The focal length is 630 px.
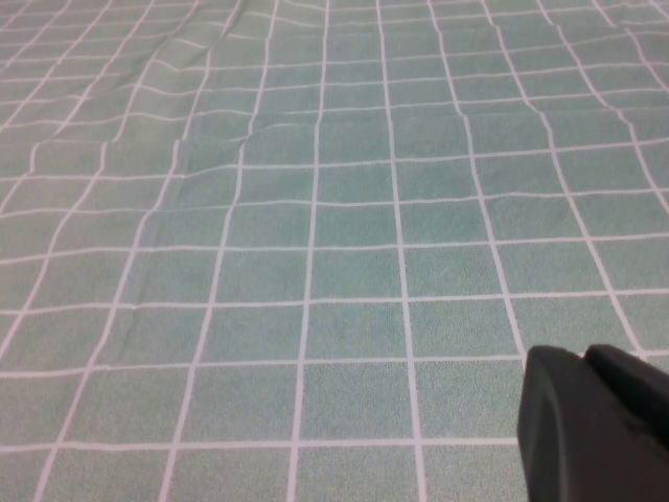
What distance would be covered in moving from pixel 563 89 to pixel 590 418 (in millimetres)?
412

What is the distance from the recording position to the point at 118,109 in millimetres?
492

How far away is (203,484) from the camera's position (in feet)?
0.811

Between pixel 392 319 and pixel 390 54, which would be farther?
pixel 390 54

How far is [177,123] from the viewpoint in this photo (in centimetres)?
46.5

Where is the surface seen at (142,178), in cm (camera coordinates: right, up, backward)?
(-12.3, 5.3, -41.4)

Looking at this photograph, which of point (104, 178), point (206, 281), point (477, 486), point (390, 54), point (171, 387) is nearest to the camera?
point (477, 486)

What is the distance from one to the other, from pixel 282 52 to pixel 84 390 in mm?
354

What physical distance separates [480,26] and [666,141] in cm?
21.7

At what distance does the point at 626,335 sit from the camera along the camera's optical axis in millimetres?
281

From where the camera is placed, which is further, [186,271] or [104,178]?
[104,178]

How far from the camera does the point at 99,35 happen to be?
0.615 metres

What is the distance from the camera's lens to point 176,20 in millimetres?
624

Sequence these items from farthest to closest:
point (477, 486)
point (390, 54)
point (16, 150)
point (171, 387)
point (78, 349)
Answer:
point (390, 54) → point (16, 150) → point (78, 349) → point (171, 387) → point (477, 486)

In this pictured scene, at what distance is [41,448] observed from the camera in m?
0.266

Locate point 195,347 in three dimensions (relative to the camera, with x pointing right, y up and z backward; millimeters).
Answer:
(-64, -42, -300)

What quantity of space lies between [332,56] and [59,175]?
0.779 ft

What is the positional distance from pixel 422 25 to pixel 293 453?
42.6 cm

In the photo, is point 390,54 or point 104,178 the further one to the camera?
point 390,54

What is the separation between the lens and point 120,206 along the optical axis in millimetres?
392

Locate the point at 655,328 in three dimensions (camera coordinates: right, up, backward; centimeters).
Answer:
(14.4, -3.1, -28.2)

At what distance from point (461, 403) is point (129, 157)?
29.0 cm

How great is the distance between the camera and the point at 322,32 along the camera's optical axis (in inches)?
22.21
